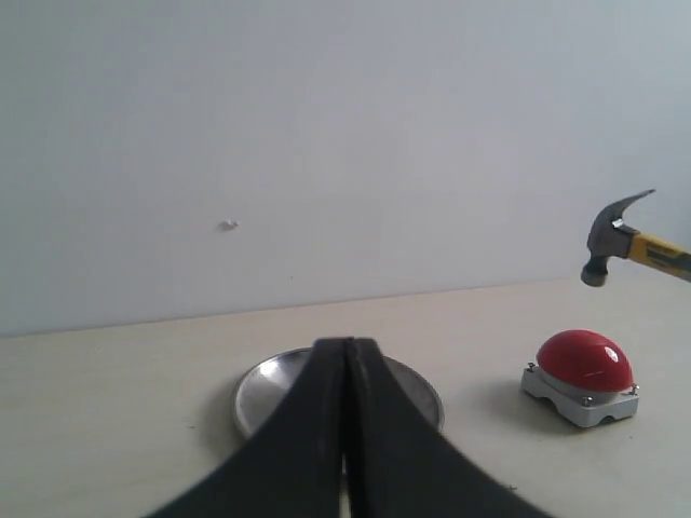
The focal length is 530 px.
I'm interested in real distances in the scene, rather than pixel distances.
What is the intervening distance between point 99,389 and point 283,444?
0.527m

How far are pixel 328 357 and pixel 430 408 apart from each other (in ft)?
1.442

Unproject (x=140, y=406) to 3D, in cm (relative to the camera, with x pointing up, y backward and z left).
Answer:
(-16.3, -50.8, 19.2)

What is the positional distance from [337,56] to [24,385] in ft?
1.630

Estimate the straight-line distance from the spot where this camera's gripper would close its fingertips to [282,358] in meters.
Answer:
0.477

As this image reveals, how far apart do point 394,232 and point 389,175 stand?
0.088 metres

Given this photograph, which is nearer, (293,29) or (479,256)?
(293,29)

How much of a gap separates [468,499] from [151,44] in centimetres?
60.7

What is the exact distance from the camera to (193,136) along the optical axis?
24.61 inches

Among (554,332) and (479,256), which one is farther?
(479,256)

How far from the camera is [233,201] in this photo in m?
0.670

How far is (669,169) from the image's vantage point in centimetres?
96.0

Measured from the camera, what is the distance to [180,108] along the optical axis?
60.9 centimetres

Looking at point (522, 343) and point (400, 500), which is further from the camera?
point (522, 343)

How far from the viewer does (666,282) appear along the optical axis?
0.976 metres

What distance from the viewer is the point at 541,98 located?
0.800 meters

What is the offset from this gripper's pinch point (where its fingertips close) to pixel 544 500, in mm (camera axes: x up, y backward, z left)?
(-179, -306, -158)

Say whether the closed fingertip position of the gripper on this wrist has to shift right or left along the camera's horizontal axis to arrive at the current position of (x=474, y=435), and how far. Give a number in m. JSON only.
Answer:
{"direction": "right", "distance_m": 0.121}

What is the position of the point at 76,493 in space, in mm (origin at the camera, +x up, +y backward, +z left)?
(-192, -399, 199)

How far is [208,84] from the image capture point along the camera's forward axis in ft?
2.009

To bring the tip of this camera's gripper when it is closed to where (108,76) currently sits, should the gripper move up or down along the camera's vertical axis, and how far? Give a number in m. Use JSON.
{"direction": "up", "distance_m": 0.201}

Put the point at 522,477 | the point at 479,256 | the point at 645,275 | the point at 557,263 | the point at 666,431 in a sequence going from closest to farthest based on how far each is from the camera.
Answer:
the point at 522,477 → the point at 666,431 → the point at 479,256 → the point at 557,263 → the point at 645,275

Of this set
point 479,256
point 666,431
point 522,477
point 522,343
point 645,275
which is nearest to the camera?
point 522,477

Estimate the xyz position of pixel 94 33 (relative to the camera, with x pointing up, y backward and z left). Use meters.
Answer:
(0.207, -0.553, 0.257)

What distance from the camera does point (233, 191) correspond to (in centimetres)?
66.5

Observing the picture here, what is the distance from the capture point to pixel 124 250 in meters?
0.638

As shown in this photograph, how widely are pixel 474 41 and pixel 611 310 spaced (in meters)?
0.458
